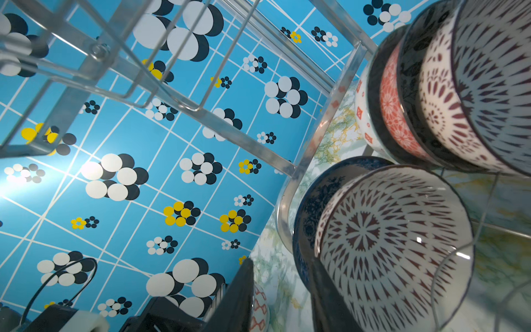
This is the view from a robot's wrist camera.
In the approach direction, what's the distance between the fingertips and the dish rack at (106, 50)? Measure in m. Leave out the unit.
0.079
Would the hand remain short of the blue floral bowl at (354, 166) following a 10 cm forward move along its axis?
Nope.
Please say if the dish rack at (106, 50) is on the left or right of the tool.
left
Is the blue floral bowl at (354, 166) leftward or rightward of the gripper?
right
